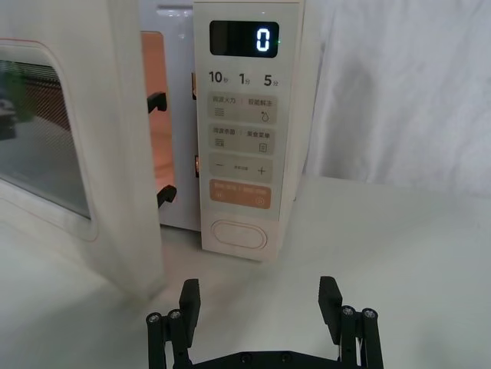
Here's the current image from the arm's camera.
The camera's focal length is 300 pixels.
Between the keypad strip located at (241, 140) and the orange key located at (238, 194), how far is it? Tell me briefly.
5.2 centimeters
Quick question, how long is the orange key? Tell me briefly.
About 5.8 centimeters.
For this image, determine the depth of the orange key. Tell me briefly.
Roughly 28.1 centimeters from the viewpoint.
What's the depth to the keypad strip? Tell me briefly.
The keypad strip sits about 25.7 centimeters away.
